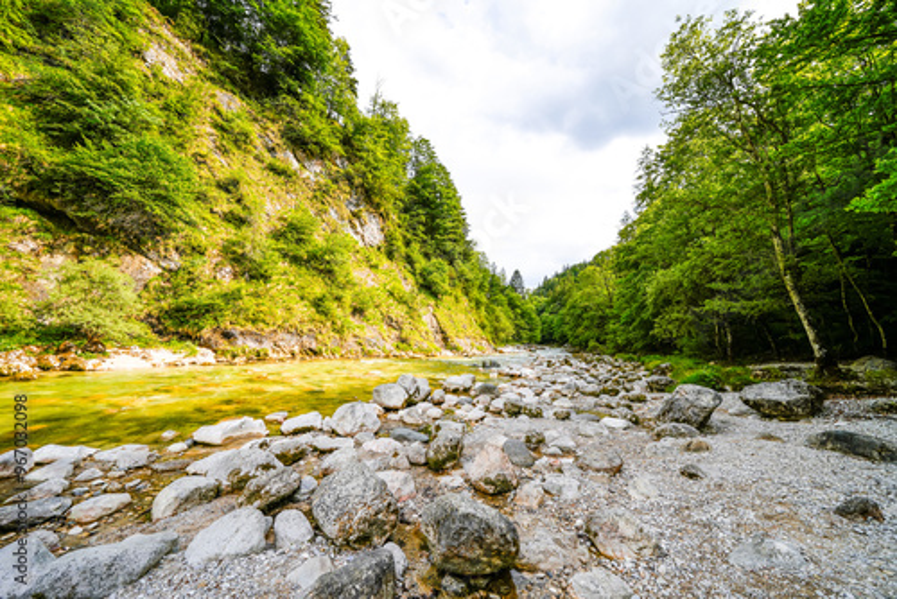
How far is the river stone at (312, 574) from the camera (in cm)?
184.7
